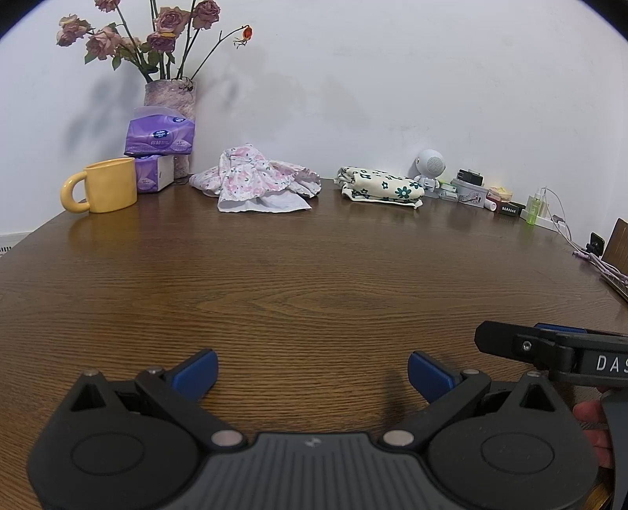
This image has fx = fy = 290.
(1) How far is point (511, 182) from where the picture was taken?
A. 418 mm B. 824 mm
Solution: B
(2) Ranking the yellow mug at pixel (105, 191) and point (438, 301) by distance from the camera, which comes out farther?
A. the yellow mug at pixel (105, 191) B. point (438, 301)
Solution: A
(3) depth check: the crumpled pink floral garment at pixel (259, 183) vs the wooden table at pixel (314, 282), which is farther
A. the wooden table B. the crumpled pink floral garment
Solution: B
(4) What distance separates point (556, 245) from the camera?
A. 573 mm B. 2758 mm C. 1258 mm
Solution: A
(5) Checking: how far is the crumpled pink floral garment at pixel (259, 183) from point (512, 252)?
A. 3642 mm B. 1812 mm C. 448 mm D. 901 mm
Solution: C
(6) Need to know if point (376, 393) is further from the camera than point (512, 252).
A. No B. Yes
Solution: A
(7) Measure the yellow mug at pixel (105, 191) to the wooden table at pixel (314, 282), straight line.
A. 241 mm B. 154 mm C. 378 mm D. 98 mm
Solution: C
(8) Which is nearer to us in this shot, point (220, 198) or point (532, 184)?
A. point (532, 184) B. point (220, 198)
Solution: B
